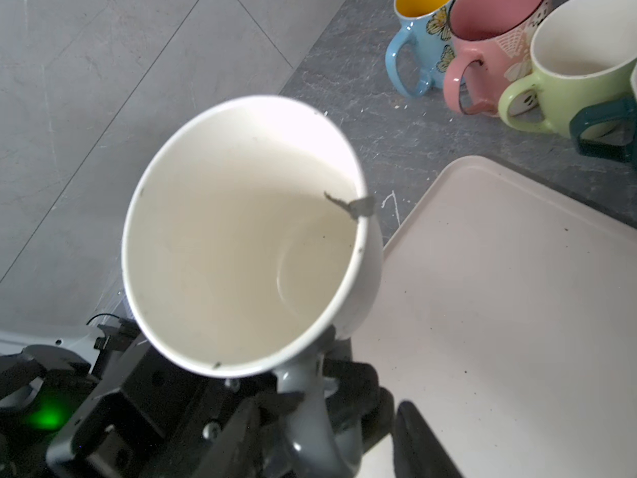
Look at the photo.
Would shifting the gripper to the right, as the camera sees it, shrink its sideways misalignment with the pink mug?
yes

In a horizontally flipped copy of this image, which side of the handle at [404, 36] would the pink mug be on, right or left?
left

